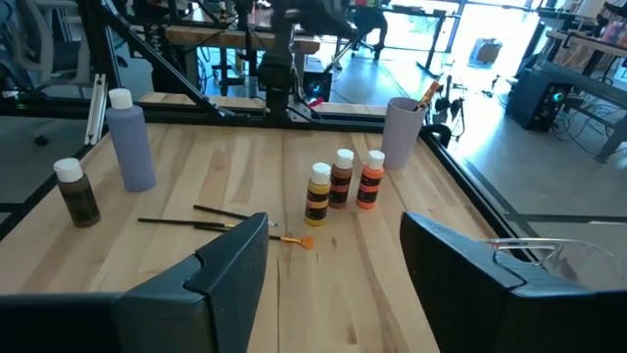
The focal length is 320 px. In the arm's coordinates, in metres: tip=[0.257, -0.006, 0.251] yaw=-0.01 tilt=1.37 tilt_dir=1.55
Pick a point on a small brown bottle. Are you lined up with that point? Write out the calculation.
Small brown bottle: pixel (74, 187)
Going straight down, the gripper lands: below the image
Error right in the image ≈ -0.314 m
Error up in the image ≈ 0.255 m
Image right, in the arm's axes = (cos(yaw), sin(yaw)) = (cos(-0.01), sin(-0.01)) = (1.000, -0.010)
Image up, in the arm's axes = (-sin(yaw), cos(yaw)) = (0.010, 1.000)
Move = error right × image right + error up × image up = -0.314 × (1.000, -0.010) + 0.255 × (0.010, 1.000) = (-0.311, 0.258) m
Target = tip + move = (0.257, -0.006) + (-0.311, 0.258) = (-0.054, 0.252) m
Distance to move = √((-0.311)² + 0.258²) = 0.404 m
Lined up (within 0.02 m)? 0.404 ≥ 0.02, so no
